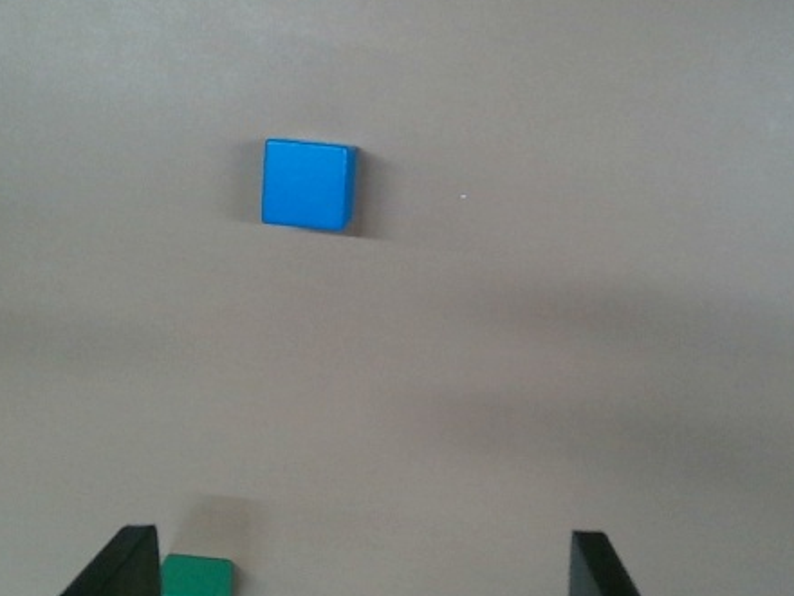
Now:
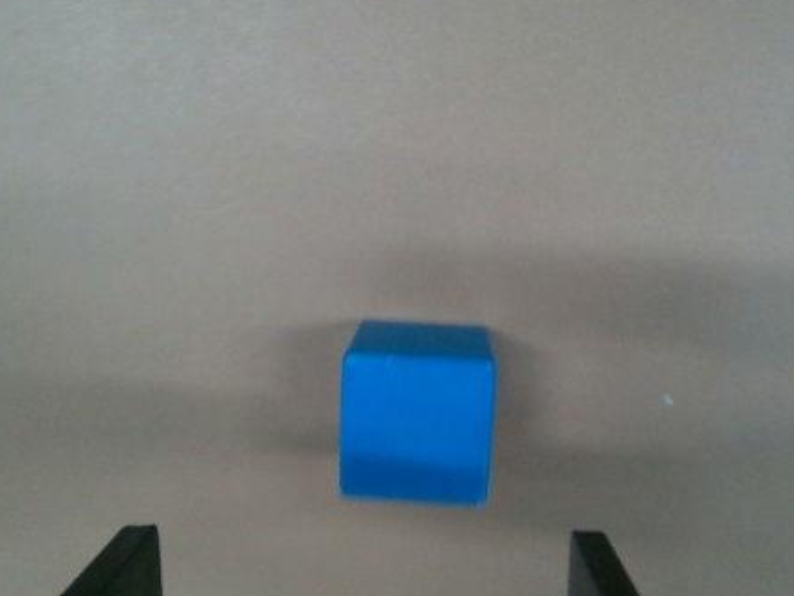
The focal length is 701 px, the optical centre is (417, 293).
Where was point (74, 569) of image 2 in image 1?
[103, 290]
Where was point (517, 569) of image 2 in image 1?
[371, 299]
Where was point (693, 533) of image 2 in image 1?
[476, 281]
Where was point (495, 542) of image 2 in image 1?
[358, 281]
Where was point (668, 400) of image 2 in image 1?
[461, 196]
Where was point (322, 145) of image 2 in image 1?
[261, 31]
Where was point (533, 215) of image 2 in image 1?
[382, 79]
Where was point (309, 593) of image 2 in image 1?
[246, 310]
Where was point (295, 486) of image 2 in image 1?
[239, 240]
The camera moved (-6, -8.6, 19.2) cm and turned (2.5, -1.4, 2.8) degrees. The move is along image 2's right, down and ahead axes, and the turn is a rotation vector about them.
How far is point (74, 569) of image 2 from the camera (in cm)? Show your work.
Match in image 1: (103, 290)
Lens distortion: small
Corrected for the turn = (103, 290) rotated by (-2.5, 1.4, -2.8) degrees = (124, 335)
Shift in y = 335 - 569 = -234 px
Pixels from centre = 335 - 293 = 42 px
Depth = (focal length * move down - pixels from centre * move ahead) / shift = (701 * (-8.6) - 42 * 19.2) / (-234) = (-6028.6 - 806.4) / (-234) = -6835 / (-234) = 29.2 cm
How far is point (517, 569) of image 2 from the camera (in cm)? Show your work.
Match in image 1: (371, 299)
Lens distortion: small
Corrected for the turn = (371, 299) rotated by (-2.5, 1.4, -2.8) degrees = (389, 331)
Shift in y = 331 - 569 = -238 px
Pixels from centre = 331 - 293 = 38 px
Depth = (focal length * move down - pixels from centre * move ahead) / shift = (701 * (-8.6) - 38 * 19.2) / (-238) = (-6028.6 - 729.6) / (-238) = -6758.2 / (-238) = 28.4 cm
